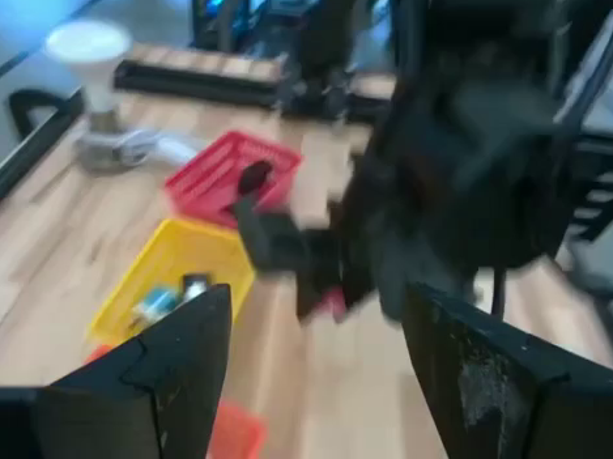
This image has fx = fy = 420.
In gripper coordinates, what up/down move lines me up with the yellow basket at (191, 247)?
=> 12.3 cm down
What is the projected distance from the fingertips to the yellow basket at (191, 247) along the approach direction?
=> 33.1 cm
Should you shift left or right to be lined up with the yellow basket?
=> left
